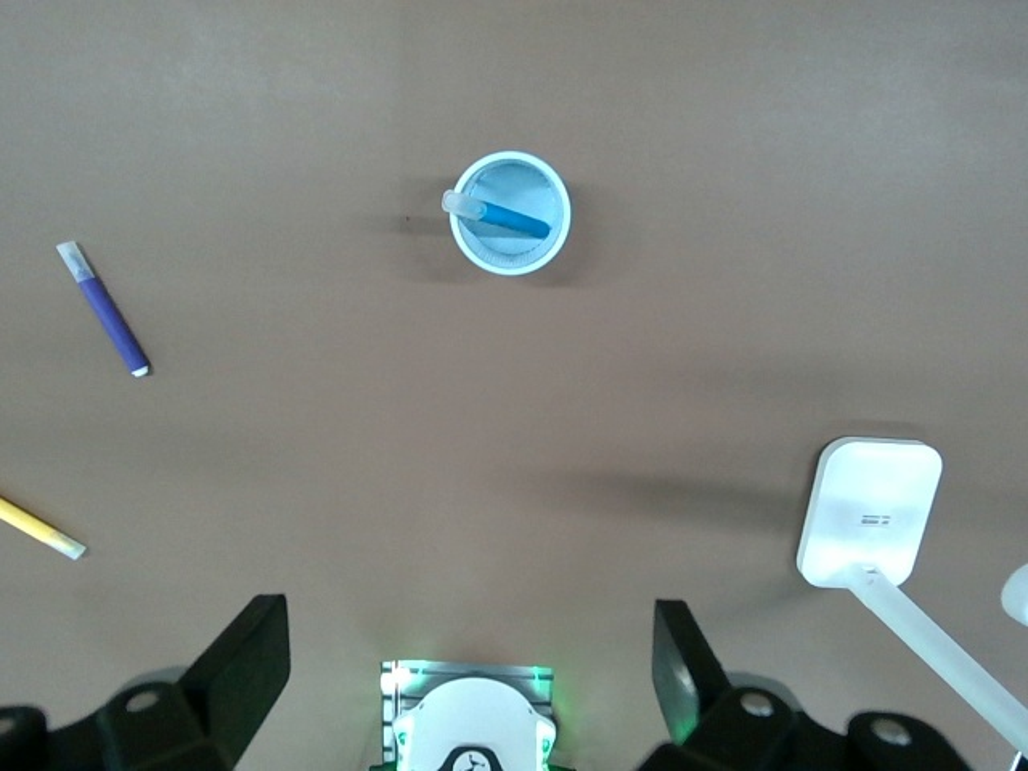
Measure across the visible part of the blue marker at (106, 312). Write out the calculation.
Physical span ≈ 13.5 cm
Edge pixels: (65, 242), (144, 375)
Apparent span = √((144 - 65)² + (375 - 242)²) = 155 px
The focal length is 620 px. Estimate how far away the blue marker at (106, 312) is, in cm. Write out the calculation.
Distance from the camera = focal length · physical span / apparent span = 620 · 13.5 / 155 = 54.0 cm
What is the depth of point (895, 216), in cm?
56.0
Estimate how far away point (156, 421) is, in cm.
61.7
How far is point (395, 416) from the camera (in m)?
0.617
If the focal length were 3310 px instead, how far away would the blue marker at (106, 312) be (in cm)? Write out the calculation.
Distance from the camera = focal length · physical span / apparent span = 3310 · 13.5 / 155 = 288.3 cm
